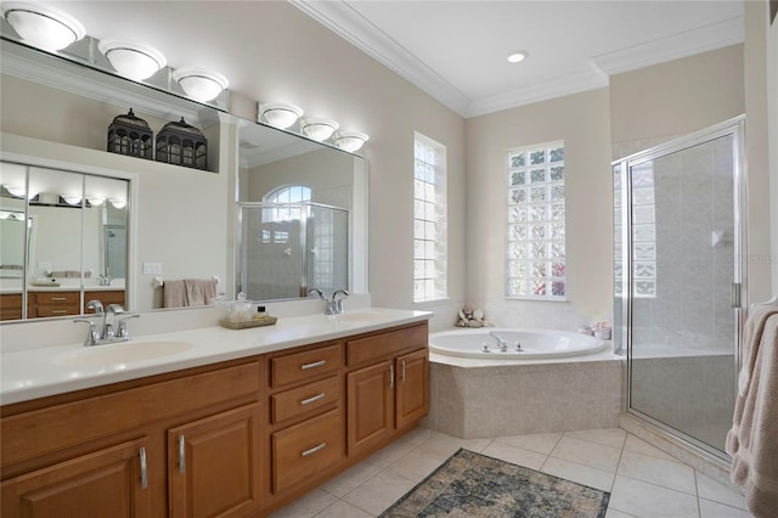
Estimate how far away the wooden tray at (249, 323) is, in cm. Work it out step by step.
Edge pixels: (219, 324), (277, 320)
True size ≈ 29.1 cm
Size in the image = √((277 - 219)² + (324 - 320)²) = 58 px
Focal length ≈ 400 px
Depth = focal length · true size / size in the image = 400 · 29.1 / 58 = 200.7 cm
